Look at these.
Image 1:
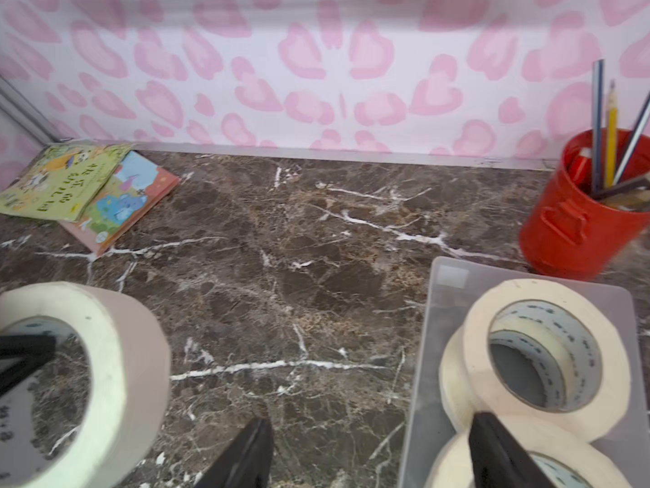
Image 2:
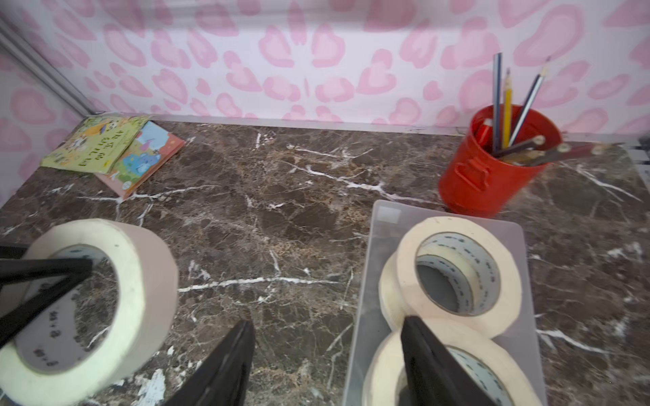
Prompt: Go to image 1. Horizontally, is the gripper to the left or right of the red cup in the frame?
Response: Left

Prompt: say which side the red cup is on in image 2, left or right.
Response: Right

